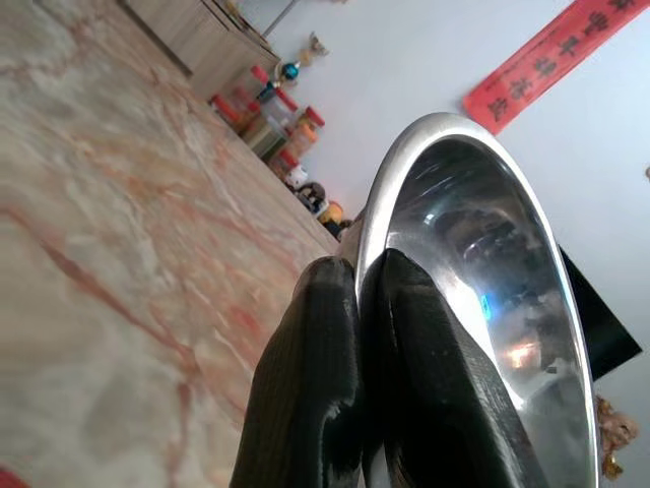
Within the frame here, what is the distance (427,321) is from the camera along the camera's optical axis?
69 millimetres

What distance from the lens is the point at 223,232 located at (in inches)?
22.61

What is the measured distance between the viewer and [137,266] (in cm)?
38.3

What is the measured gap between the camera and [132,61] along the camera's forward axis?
75.0 cm

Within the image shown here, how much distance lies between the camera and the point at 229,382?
37.5 cm

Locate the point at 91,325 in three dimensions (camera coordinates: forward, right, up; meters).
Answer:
(0.302, -0.174, -0.058)

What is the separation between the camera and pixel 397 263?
0.09 meters

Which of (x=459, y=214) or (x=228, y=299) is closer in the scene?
(x=459, y=214)

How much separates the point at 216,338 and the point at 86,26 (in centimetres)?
62.3

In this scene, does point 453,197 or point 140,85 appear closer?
point 453,197

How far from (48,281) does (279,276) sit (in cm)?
35.2

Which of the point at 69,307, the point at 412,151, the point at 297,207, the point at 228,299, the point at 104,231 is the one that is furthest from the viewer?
the point at 297,207

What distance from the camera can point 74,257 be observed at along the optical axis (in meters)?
0.33

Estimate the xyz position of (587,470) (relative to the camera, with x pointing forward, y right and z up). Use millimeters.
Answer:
(175, 109, -94)

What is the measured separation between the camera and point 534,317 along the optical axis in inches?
7.95

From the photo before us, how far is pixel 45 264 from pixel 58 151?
0.16 metres

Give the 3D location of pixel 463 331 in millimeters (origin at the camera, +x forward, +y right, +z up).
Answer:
(70, 23, -14)

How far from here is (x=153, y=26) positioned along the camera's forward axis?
1.02 meters

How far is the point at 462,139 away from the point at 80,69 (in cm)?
61.7

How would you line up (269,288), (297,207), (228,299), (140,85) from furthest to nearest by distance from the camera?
(297,207)
(140,85)
(269,288)
(228,299)

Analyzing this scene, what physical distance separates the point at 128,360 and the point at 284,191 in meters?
0.68

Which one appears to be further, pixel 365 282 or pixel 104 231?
pixel 104 231

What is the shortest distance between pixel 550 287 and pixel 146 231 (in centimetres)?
37.9
